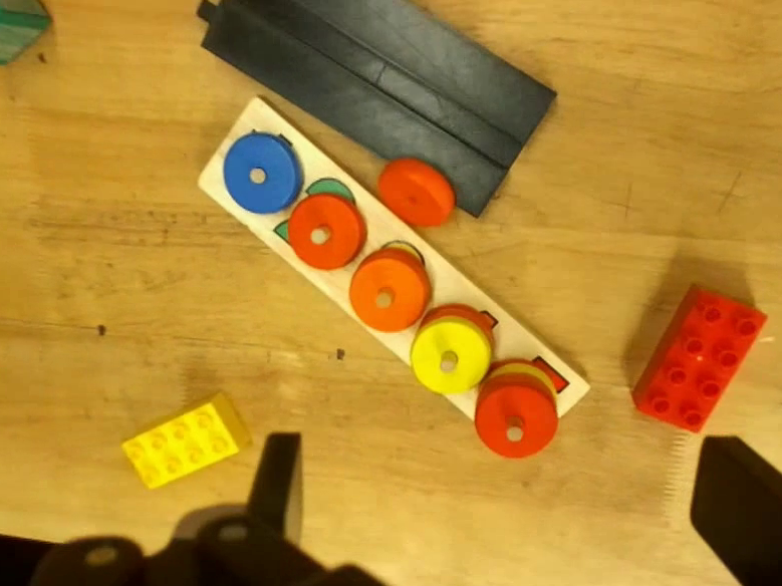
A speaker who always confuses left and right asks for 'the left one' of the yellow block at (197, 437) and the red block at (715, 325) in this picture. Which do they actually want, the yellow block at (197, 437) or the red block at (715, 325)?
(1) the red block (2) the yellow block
(1)
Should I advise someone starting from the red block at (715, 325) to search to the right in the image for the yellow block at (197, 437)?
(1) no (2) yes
(1)
